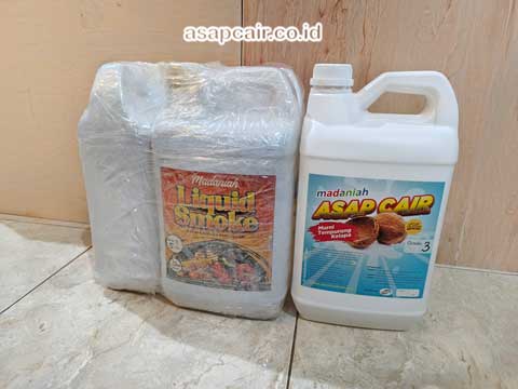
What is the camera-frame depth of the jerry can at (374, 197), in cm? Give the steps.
Opposite edges: (384, 72), (366, 328)
Physical size parallel to the image plane: about 34.2 cm
Size in pixels = sqrt((384 - 366)^2 + (328 - 72)^2) = 257 px
Focal length: about 340 px
Distance from the camera = focal length * physical size / size in pixels = 340 * 34.2 / 257 = 45.2 cm
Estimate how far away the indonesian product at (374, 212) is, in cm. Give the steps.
Opposite edges: (387, 71), (364, 327)
Physical size parallel to the image plane: about 34.3 cm
Size in pixels = sqrt((387 - 364)^2 + (327 - 71)^2) = 257 px
Distance from the camera = focal length * physical size / size in pixels = 340 * 34.3 / 257 = 45.4 cm
